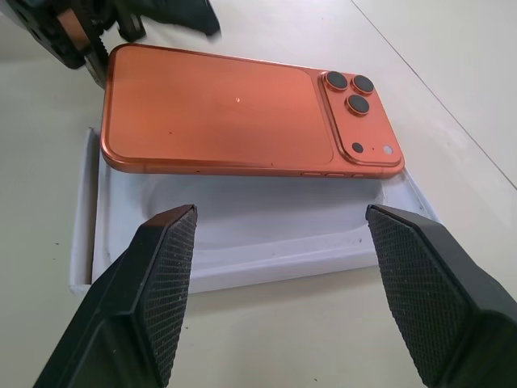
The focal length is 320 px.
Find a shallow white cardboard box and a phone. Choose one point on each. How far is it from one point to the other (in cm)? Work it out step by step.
Shallow white cardboard box: at (313, 232), depth ≈ 17.9 cm
Phone: at (187, 133), depth ≈ 15.1 cm
Offset in the image plane ≈ 8.2 cm
Depth offset = 17.9 - 15.1 = 2.8 cm
Distance = √(offset in the image plane² + depth offset²) = √(8.2² + 2.8²) = 8.7 cm
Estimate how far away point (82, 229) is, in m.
0.155
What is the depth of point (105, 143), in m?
0.138
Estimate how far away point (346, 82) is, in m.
0.207
